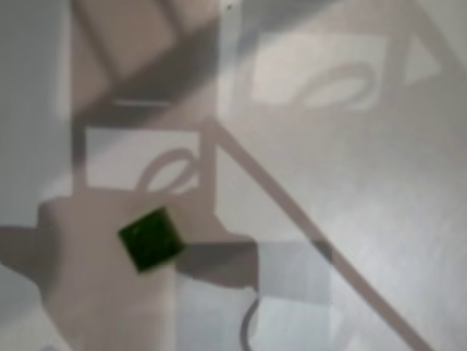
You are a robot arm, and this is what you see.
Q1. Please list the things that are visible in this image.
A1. A dark green block, a pale surface, and shadows.

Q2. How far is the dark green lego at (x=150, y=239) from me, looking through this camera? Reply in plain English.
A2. I'd say 13.5 centimeters.

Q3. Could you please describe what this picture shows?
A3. The picture shows a blurry view of a small dark green block against a pale surface crossed by several shadows.

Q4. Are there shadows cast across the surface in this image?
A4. Yes, shadows are cast across the surface.

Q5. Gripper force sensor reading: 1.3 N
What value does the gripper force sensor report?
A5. 1.3 N

